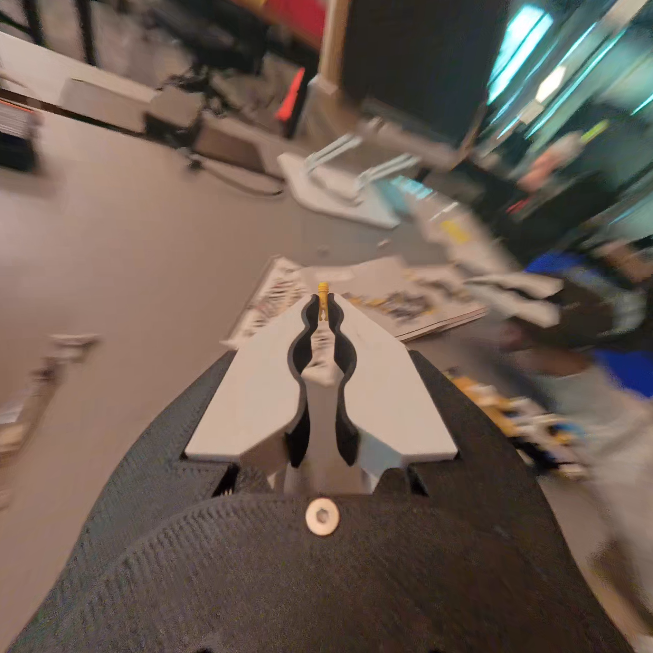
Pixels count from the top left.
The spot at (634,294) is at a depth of 28 centimetres.
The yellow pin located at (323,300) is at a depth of 14 centimetres.
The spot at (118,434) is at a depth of 17 centimetres.
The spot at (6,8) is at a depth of 171 centimetres.
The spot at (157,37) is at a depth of 260 centimetres.
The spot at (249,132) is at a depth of 52 centimetres.
